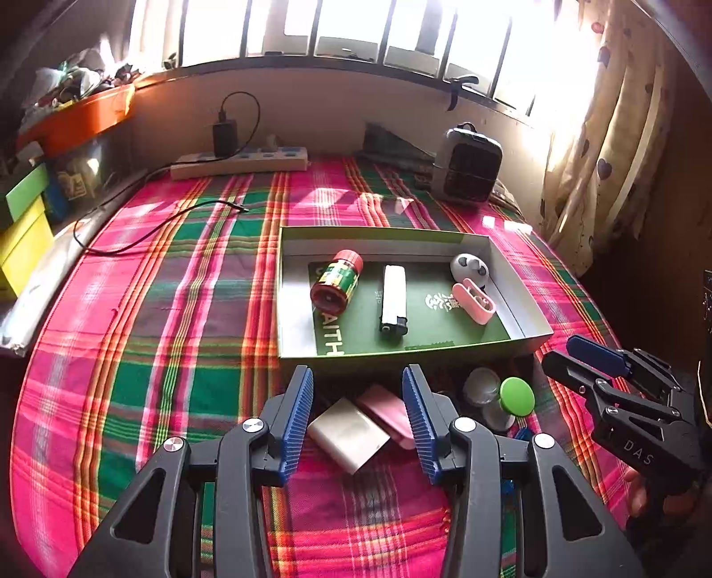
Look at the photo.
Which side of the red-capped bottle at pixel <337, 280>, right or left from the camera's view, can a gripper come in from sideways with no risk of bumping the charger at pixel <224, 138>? right
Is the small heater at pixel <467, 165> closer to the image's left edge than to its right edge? no
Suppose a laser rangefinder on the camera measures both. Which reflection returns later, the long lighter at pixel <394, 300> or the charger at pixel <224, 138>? the charger
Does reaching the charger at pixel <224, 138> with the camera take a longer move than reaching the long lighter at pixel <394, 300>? yes
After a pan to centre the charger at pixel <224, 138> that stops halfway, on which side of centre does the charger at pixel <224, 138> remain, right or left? left
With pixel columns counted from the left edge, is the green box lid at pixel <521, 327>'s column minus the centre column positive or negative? positive
